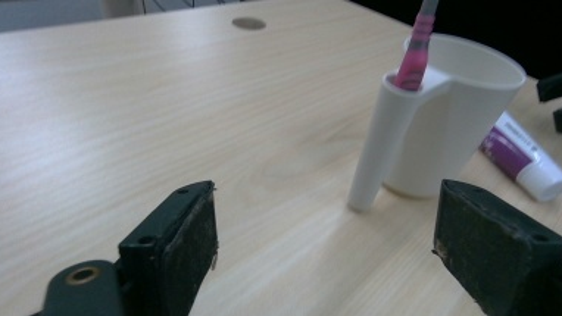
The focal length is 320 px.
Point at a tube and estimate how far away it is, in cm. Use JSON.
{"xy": [511, 149], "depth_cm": 27.3}
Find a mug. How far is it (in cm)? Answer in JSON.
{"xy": [433, 122], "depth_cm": 19.7}
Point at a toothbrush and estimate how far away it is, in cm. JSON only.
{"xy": [408, 78], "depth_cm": 15.7}
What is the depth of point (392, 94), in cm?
16.2
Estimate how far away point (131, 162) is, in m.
0.231
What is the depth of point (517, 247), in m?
0.067
